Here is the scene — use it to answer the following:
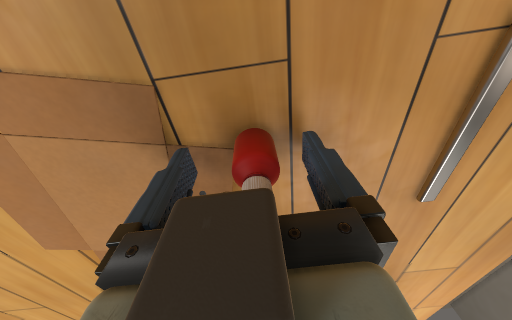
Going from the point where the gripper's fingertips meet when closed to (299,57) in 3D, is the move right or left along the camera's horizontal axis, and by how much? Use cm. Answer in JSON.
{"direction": "right", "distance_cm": 3.8}

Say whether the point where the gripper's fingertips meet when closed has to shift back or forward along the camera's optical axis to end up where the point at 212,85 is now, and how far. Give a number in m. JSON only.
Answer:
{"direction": "back", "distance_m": 0.021}

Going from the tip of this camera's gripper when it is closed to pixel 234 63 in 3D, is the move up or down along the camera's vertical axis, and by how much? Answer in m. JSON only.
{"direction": "up", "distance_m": 0.063}

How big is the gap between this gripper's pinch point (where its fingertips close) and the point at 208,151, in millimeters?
37

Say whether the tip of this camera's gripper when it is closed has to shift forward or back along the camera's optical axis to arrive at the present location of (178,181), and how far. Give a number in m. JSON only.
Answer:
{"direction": "back", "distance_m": 0.030}

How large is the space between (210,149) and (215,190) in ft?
0.170

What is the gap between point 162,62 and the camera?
0.418 feet

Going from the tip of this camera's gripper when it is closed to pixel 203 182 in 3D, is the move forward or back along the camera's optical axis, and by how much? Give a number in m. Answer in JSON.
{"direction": "forward", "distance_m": 0.031}

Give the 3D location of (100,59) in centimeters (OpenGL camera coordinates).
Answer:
(-10.6, 6.9, -12.5)

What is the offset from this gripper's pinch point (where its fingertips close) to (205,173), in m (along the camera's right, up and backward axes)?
(-0.043, -0.019, -0.024)

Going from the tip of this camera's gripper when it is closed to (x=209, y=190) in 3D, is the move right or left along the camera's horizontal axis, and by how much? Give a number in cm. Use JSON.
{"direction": "left", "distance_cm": 4.2}

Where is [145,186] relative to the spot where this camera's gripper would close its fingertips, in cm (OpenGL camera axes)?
(-10.6, -3.3, -3.1)

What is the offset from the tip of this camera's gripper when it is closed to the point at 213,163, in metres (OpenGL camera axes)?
(-0.033, -0.009, -0.018)

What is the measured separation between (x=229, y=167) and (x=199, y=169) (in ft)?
0.097

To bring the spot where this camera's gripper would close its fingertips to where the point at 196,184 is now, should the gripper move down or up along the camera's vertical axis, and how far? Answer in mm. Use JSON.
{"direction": "down", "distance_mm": 31}

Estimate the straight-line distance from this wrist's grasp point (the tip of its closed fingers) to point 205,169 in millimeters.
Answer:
49

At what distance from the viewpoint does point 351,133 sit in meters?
0.165

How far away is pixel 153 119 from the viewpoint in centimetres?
14.8

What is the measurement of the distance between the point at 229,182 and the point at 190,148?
53 millimetres

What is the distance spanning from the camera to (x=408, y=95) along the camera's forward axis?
0.147 metres
